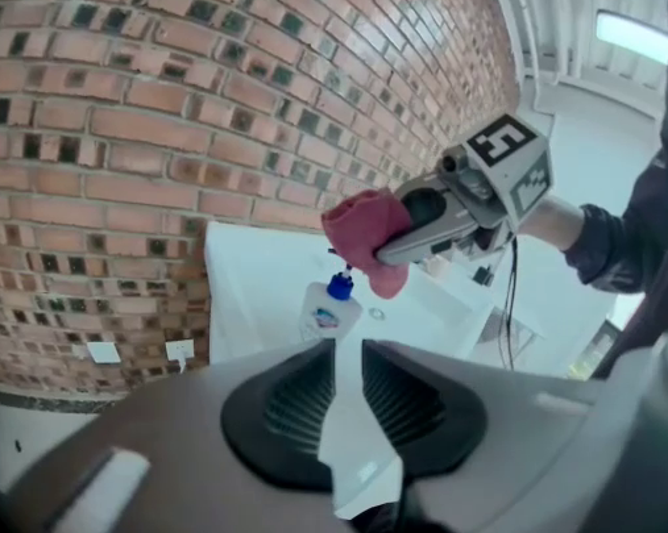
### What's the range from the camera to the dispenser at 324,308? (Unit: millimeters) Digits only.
239

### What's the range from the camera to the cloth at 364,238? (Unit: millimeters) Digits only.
184

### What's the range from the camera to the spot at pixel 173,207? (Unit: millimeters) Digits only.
349

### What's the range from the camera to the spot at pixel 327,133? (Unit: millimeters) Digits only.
444

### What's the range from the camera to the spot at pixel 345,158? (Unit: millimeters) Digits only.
517

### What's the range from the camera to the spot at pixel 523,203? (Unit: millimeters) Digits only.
124

